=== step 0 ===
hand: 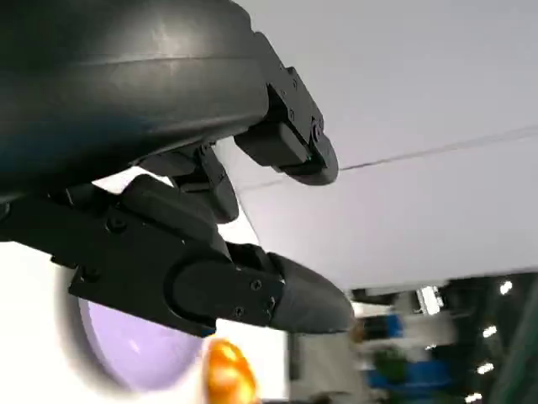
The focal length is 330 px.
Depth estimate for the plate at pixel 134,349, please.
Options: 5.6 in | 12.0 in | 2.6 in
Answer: 12.0 in
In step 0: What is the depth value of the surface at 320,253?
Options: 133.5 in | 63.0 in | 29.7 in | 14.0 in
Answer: 29.7 in
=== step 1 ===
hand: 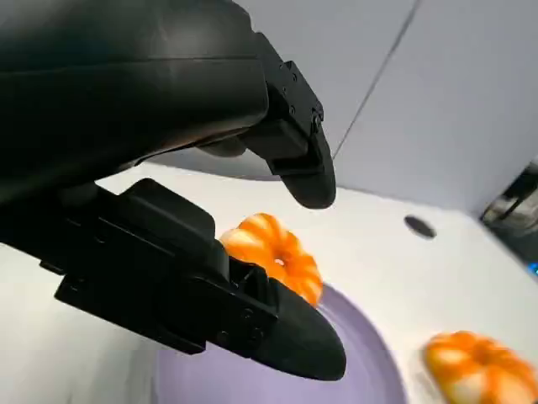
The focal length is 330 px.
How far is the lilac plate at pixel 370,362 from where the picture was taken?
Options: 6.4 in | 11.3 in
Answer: 11.3 in
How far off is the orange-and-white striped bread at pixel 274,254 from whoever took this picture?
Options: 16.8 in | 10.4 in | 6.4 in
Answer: 10.4 in
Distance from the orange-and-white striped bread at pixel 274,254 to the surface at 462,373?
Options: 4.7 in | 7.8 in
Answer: 7.8 in
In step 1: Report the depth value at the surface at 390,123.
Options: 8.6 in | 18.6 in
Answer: 18.6 in
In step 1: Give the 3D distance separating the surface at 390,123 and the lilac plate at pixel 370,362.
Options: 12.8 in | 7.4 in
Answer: 12.8 in
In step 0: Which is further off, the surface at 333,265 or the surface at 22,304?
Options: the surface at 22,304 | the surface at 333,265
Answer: the surface at 333,265
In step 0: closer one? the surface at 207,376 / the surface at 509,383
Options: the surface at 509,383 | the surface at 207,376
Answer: the surface at 207,376
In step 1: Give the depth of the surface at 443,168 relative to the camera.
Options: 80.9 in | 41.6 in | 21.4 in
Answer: 21.4 in
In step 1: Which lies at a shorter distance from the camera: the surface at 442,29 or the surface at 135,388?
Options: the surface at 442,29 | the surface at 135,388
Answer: the surface at 135,388
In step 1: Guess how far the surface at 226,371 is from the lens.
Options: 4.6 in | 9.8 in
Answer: 9.8 in
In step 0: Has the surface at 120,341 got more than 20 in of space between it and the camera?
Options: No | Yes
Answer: No
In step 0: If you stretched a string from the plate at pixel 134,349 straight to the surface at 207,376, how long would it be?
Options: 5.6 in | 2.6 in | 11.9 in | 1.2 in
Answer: 5.6 in
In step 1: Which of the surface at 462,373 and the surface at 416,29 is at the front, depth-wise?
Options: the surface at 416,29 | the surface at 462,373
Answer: the surface at 462,373
